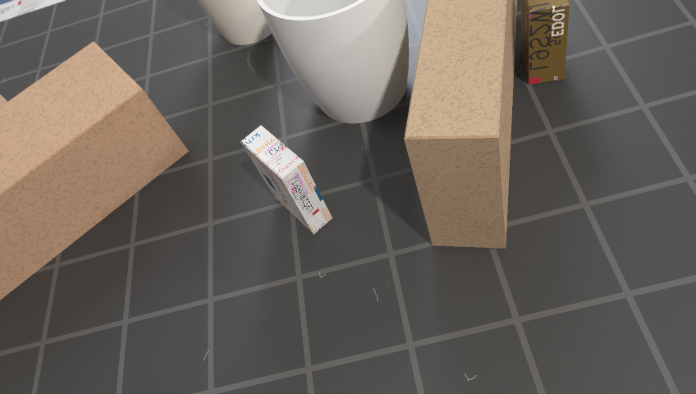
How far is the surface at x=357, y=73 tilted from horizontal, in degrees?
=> 85
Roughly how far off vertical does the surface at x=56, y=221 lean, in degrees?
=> 0
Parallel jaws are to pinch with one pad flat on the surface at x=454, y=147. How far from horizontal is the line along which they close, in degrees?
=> 0
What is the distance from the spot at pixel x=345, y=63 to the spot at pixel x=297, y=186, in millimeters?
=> 79
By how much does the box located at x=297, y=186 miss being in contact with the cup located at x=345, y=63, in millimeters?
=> 46
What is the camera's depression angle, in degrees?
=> 53
